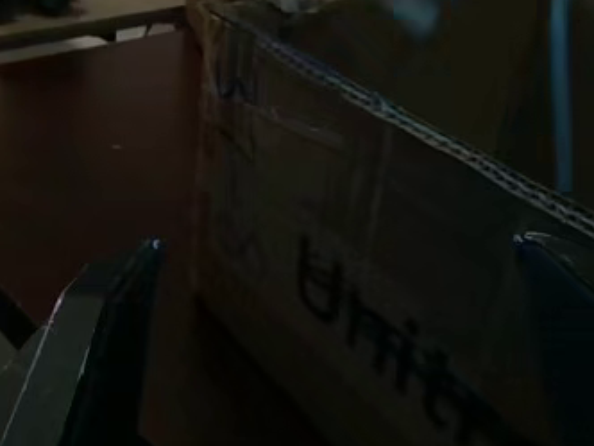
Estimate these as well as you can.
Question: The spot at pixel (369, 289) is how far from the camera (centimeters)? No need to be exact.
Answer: It's 29 centimeters away.

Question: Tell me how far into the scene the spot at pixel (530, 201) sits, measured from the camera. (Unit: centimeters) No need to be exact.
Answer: Approximately 21 centimeters.

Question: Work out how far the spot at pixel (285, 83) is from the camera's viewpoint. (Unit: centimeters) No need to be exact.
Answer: Its depth is about 30 centimeters.

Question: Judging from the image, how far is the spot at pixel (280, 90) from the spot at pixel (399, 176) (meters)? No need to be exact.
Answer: Estimated: 0.07 meters.

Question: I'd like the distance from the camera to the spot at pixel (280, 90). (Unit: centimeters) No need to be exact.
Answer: Maybe 30 centimeters.

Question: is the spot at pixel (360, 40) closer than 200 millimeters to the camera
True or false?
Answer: False

